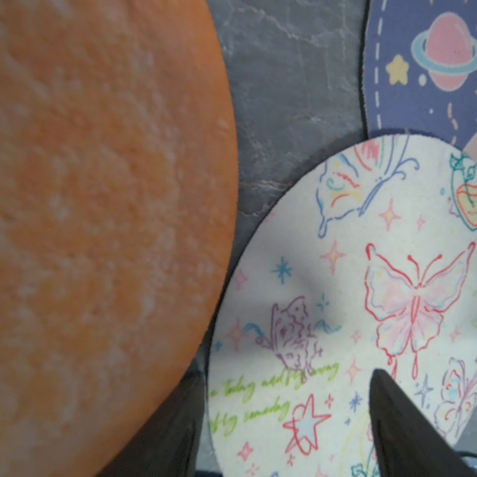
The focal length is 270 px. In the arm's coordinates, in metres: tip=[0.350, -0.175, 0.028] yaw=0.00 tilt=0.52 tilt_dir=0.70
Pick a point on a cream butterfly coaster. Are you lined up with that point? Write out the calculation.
Cream butterfly coaster: pixel (371, 289)
Where the gripper would land: (266, 367)
Error right in the picture ~ 0.049 m
Error up in the picture ~ 0.024 m
Picture right, in the arm's axes = (cos(yaw), sin(yaw)) = (cos(0.00), sin(0.00)) = (1.000, 0.000)
Picture up, in the arm's axes = (-sin(yaw), cos(yaw)) = (0.000, 1.000)
Move = error right * picture right + error up * picture up = 0.049 * (1.000, 0.000) + 0.024 * (0.000, 1.000) = (0.049, 0.024) m
Goal = tip + move = (0.350, -0.175) + (0.049, 0.024) = (0.399, -0.151) m
Length of the move = sqrt(0.049**2 + 0.024**2) = 0.055 m
Lined up (within 0.02 m)? 0.055 >= 0.02, so no
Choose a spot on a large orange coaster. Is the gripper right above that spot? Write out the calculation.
Large orange coaster: pixel (39, 206)
Where the gripper would land: (266, 367)
Error right in the picture ~ -0.063 m
Error up in the picture ~ 0.061 m
Picture right, in the arm's axes = (cos(yaw), sin(yaw)) = (cos(0.00), sin(0.00)) = (1.000, 0.000)
Picture up, in the arm's axes = (-sin(yaw), cos(yaw)) = (0.000, 1.000)
Move = error right * picture right + error up * picture up = -0.063 * (1.000, 0.000) + 0.061 * (0.000, 1.000) = (-0.063, 0.061) m
Goal = tip + move = (0.350, -0.175) + (-0.063, 0.061) = (0.287, -0.114) m
Length of the move = sqrt((-0.063)**2 + 0.061**2) = 0.088 m
Lined up (within 0.02 m)? 0.088 >= 0.02, so no
